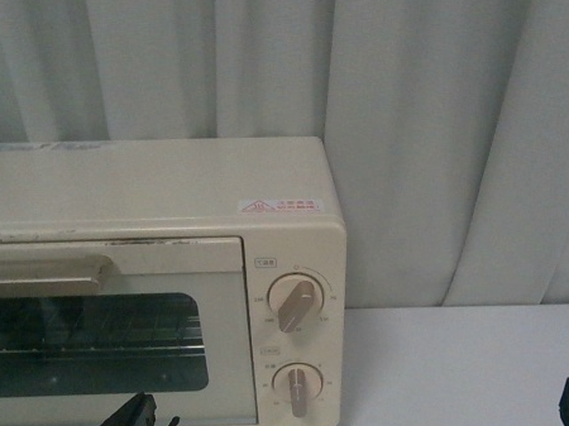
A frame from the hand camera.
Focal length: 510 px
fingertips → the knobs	8.8 inches
